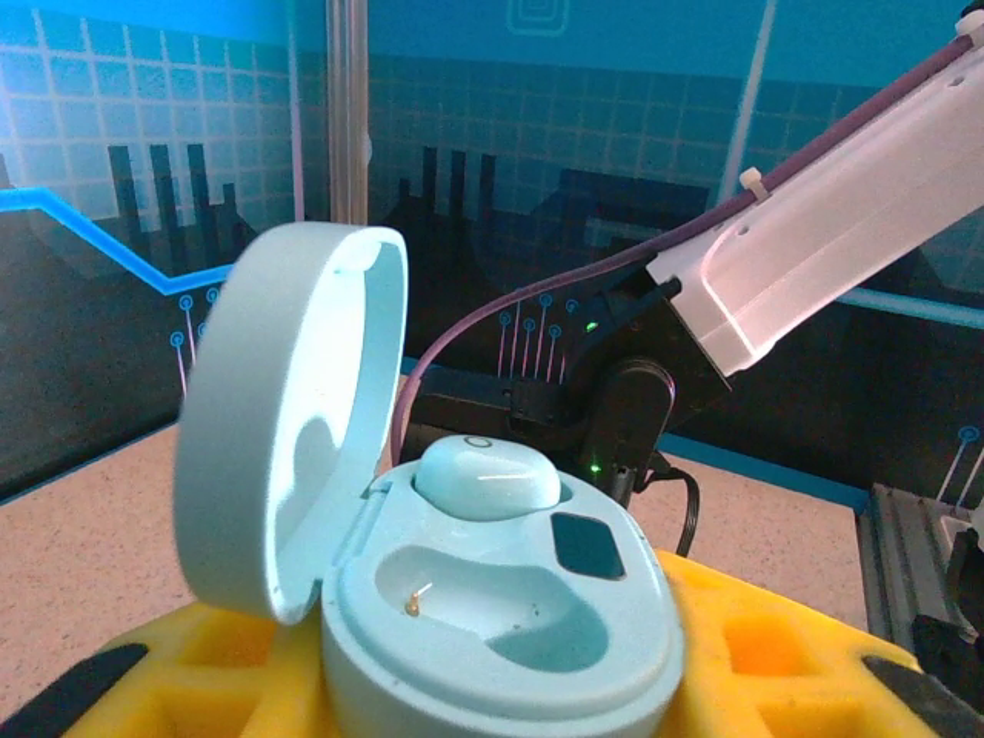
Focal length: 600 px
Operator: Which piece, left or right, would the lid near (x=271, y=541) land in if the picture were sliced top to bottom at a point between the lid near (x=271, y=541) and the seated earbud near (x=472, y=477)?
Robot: left
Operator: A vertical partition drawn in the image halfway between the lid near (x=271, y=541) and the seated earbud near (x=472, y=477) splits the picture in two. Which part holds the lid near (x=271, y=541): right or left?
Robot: left
